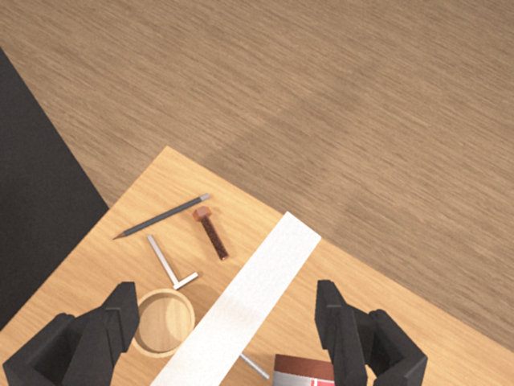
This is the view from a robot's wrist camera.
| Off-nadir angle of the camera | 26° |
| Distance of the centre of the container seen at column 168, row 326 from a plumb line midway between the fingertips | 5.1 centimetres |
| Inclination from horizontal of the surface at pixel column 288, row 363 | 49° |
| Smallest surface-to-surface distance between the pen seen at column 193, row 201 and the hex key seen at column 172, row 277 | 1.1 centimetres |
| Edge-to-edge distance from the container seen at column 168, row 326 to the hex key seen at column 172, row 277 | 0.4 centimetres |
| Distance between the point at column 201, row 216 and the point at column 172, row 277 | 7.3 centimetres |
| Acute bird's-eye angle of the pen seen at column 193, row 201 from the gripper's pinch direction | 30° |
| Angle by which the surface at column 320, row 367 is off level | 5° |
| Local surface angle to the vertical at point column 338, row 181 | 90° |
